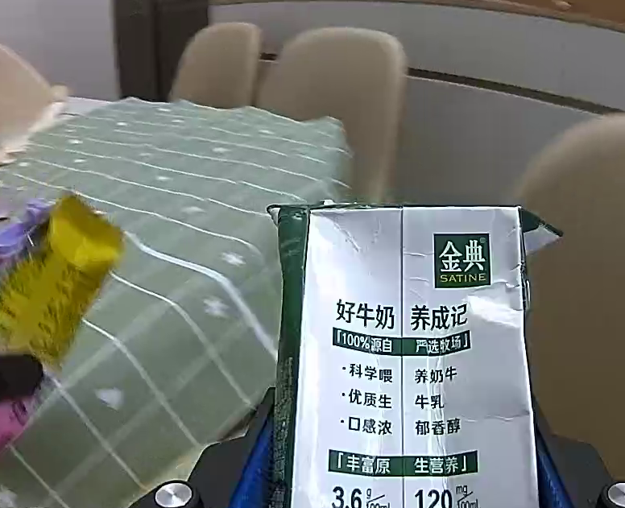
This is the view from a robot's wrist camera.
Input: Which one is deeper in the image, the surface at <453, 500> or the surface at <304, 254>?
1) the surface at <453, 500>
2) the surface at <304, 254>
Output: 2
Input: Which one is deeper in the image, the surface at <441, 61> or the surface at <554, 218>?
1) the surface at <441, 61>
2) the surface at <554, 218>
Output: 1
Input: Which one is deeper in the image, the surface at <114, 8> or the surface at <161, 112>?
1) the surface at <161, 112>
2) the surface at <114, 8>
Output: 2
